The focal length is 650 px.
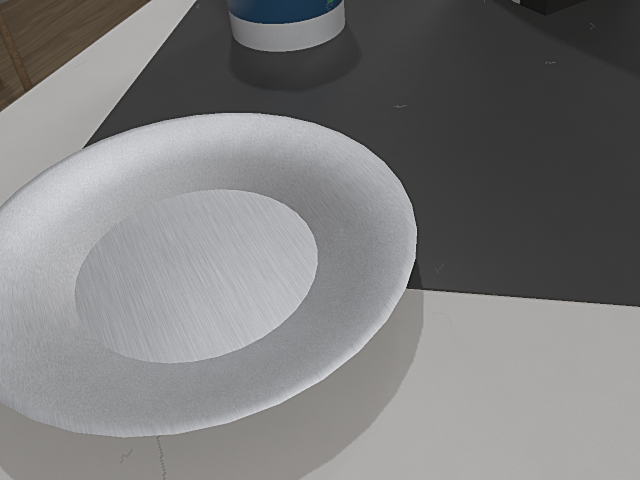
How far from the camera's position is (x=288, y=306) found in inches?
7.92

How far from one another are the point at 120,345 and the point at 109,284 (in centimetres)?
2.8

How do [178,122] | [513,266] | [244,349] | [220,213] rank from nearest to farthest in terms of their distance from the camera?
[244,349] → [513,266] → [220,213] → [178,122]

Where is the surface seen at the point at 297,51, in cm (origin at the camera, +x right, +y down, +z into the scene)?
(-1.2, -9.9, 33.8)

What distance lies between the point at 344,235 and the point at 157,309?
0.065 metres

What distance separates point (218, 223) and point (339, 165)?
1.92 inches

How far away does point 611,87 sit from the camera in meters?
0.289

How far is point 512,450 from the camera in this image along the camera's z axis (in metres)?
0.166

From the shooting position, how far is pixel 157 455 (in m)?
0.172

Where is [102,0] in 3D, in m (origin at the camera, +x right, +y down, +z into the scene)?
(-0.969, -1.067, 2.878)

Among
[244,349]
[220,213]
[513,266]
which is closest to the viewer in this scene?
[244,349]

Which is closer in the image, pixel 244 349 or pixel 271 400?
pixel 271 400

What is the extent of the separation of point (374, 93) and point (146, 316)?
15.6cm

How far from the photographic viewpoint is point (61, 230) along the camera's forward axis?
0.228 meters

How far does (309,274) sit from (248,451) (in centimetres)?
6.2

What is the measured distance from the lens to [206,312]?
0.202 m

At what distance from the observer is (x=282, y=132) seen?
9.94 inches

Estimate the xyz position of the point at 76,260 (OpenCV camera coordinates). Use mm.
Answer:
(-84, 7, 223)

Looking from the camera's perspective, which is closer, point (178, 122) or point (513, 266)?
point (513, 266)

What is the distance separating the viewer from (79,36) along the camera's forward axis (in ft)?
8.567

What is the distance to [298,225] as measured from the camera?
0.752 ft

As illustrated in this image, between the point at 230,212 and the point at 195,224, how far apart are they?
13 mm

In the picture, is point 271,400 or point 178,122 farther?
point 178,122
